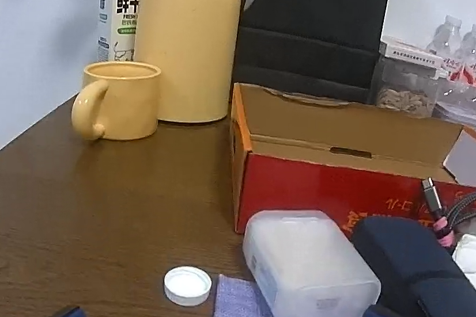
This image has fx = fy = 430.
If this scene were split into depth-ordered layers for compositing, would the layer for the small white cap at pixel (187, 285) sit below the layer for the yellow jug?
No.
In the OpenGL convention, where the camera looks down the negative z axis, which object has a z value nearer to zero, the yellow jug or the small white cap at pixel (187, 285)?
The small white cap.
